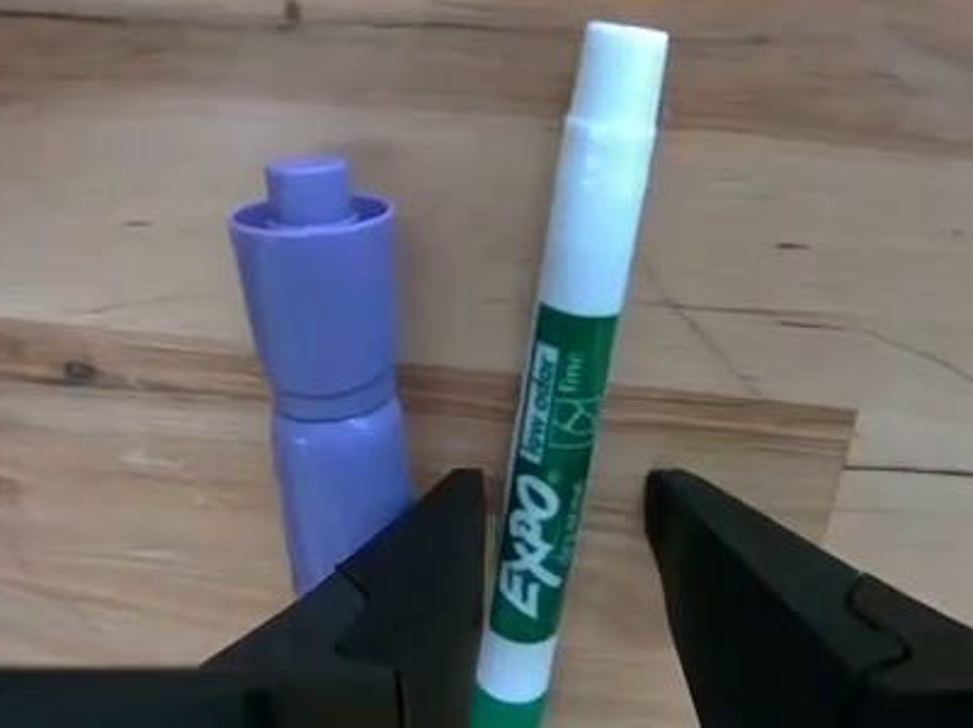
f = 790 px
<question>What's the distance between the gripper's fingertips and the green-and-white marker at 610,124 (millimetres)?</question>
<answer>54 millimetres</answer>
